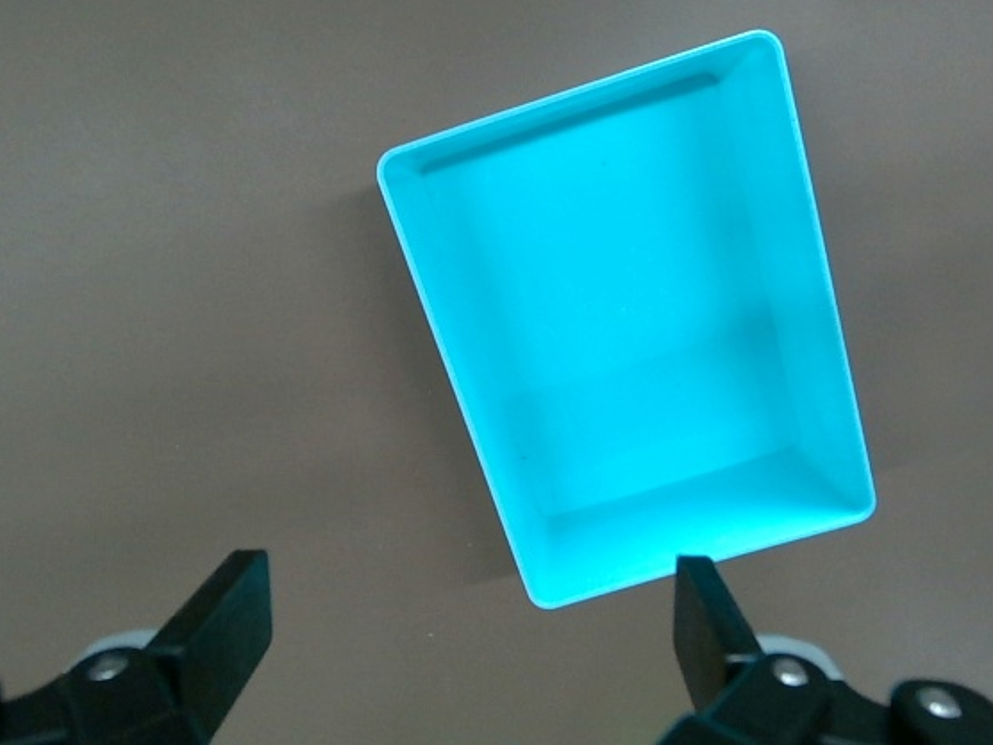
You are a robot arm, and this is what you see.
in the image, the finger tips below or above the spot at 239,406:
below
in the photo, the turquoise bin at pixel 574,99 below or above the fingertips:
above
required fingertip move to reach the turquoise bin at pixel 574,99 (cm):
right: 4.3, up: 16.0 and forward: 26.6
